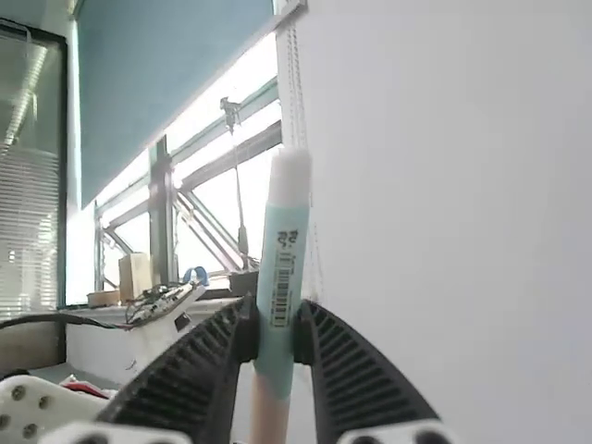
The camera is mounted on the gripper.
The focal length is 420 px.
Operator: Between the pale green plastic pen located at (280, 268) and point (57, 159), which is at greater depth? Format: JSON
Robot: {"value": "point (57, 159)"}
Operator: Between point (458, 219) and point (282, 380), which is at greater depth? Format: JSON
Robot: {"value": "point (458, 219)"}
Operator: Between point (339, 123) and point (441, 159), which is at greater depth? Format: JSON
Robot: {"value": "point (339, 123)"}
Operator: Between point (130, 112) and point (466, 112), which is at greater depth? Format: JSON
Robot: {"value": "point (130, 112)"}
Operator: In the actual world, the pale green plastic pen located at (280, 268) is how far from point (466, 112) (cm)? Format: JSON
Robot: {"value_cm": 47.5}
Operator: In the actual world, point (282, 380) is how far from point (339, 123) (cm)? Format: JSON
Robot: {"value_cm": 59.7}
Operator: how far apart point (57, 159) and point (441, 159)
Report lengths in cm. Format: JSON
Robot: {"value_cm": 243.6}
